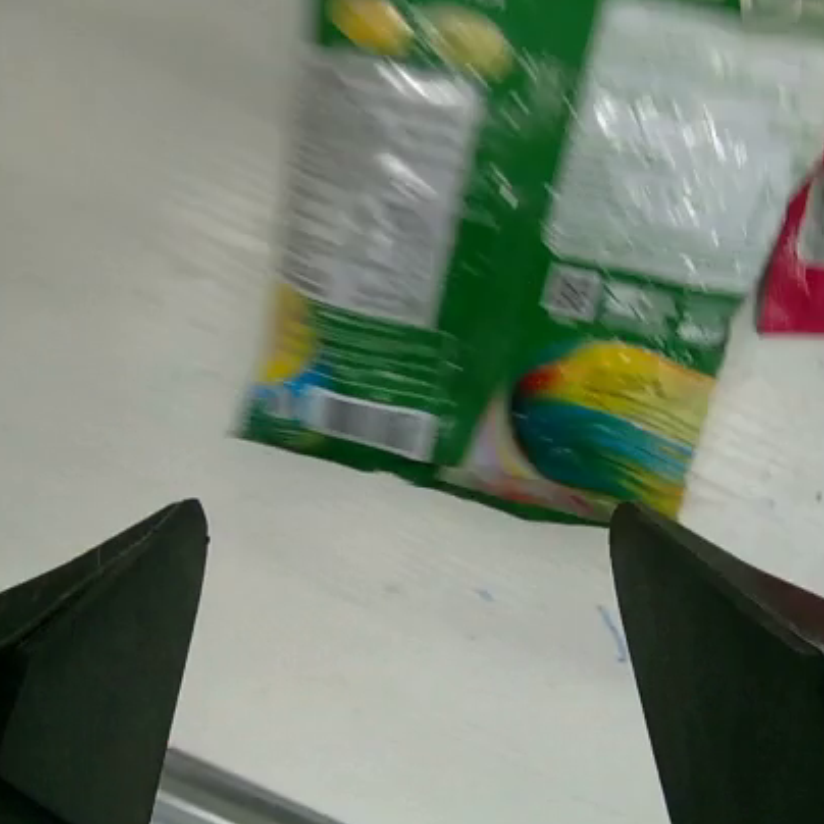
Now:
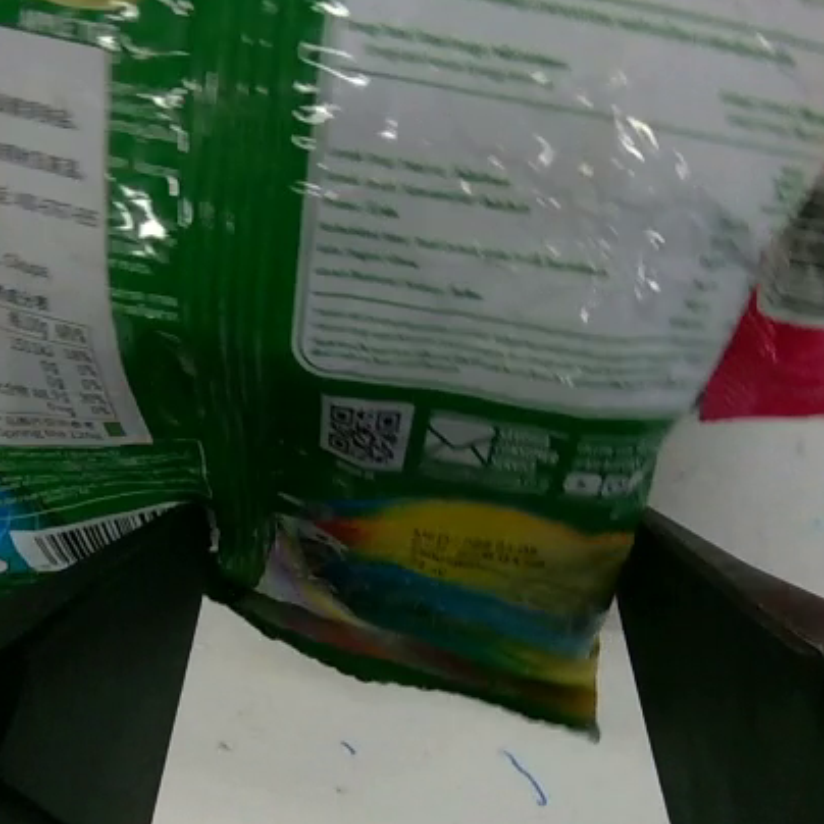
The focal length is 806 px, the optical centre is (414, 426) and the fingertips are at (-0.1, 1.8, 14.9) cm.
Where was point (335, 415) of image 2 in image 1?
[558, 279]
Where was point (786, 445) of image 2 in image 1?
[812, 360]
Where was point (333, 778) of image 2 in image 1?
[467, 626]
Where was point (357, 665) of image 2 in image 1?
[515, 509]
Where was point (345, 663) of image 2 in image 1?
[507, 508]
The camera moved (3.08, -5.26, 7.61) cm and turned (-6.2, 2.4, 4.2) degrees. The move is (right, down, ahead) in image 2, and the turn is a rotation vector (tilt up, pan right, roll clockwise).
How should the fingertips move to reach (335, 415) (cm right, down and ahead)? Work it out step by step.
In image 1: (558, 279)
Lens distortion: small
Corrected for the turn = (558, 279) rotated by (6.2, -2.4, -4.2) degrees = (512, 179)
Shift in y = 179 - 415 = -236 px
Pixels from centre = 179 - 426 = -247 px
Depth = (focal length * move down - pixels from centre * move ahead) / shift = (806 * (-5.26) - (-247) * 7.61) / (-236) = (-4239.56 - (-1879.67)) / (-236) = -2359.89 / (-236) = 10.0 cm
Right of the camera = (x - centre x) * depth / focal length = (335 - 414) * 10.0 / 806 = -1.0 cm
Down from the camera = (y - centre y) * depth / focal length = (415 - 426) * 10.0 / 806 = -0.1 cm
Offset = (right, down, depth) - fingertips = (-1.0, -0.1, 10.0) - (-0.1, 1.8, 14.9) = (-0.9, -1.9, -4.9) cm
Would closing now pinch that exact spot? no
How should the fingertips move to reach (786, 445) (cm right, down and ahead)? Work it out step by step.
In image 1: (812, 360)
Lens distortion: small
Corrected for the turn = (812, 360) rotated by (6.2, -2.4, -4.2) degrees = (768, 245)
Shift in y = 245 - 445 = -200 px
Pixels from centre = 245 - 426 = -181 px
Depth = (focal length * move down - pixels from centre * move ahead) / shift = (806 * (-5.26) - (-181) * 7.61) / (-200) = (-4239.56 - (-1377.41)) / (-200) = -2862.15 / (-200) = 14.3 cm
Right of the camera = (x - centre x) * depth / focal length = (786 - 414) * 14.3 / 806 = 6.6 cm
Down from the camera = (y - centre y) * depth / focal length = (445 - 426) * 14.3 / 806 = 0.3 cm
Offset = (right, down, depth) - fingertips = (6.6, 0.3, 14.3) - (-0.1, 1.8, 14.9) = (6.7, -1.5, -0.6) cm
Would closing now pinch that exact spot? no
